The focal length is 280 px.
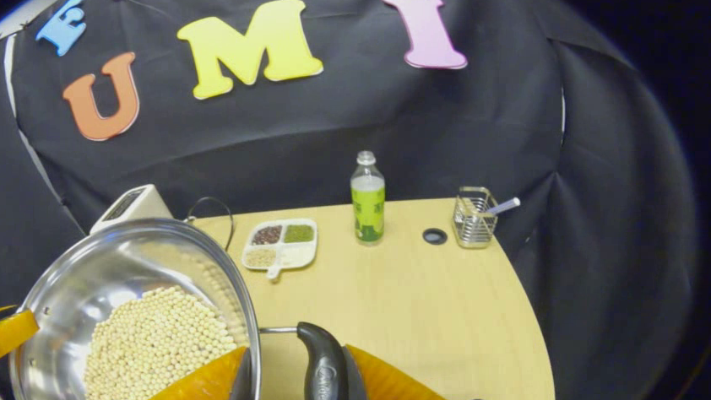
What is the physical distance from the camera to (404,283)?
0.470 metres

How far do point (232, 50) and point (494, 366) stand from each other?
0.942 metres

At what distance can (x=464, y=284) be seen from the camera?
458 mm

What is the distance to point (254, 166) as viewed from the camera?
0.754m

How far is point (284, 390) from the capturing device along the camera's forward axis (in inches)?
10.97

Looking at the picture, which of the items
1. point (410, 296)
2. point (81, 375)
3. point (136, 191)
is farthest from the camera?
point (136, 191)

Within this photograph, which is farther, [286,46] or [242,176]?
[242,176]

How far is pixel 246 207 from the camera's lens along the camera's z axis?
82.3cm

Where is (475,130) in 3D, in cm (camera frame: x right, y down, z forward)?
(36.4, -24.3, 73.5)

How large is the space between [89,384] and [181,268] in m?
0.166

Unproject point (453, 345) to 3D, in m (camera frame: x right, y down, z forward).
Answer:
(0.167, 0.238, 0.346)

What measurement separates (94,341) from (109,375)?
0.051 metres

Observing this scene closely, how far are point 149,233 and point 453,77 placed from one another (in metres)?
0.779

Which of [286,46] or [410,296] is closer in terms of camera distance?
[410,296]

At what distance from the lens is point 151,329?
0.156 metres

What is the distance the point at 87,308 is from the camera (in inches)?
5.77

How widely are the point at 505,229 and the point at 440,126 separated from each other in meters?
0.519

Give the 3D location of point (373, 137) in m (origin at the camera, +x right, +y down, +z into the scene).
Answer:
(0.056, -0.196, 0.744)

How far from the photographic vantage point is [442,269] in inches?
19.59

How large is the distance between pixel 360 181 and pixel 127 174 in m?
0.764

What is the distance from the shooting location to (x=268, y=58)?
1.992 feet

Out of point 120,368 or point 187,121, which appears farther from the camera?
point 187,121

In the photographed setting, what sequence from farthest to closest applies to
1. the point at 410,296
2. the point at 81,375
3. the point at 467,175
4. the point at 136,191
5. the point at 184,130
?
the point at 467,175 → the point at 184,130 → the point at 136,191 → the point at 410,296 → the point at 81,375
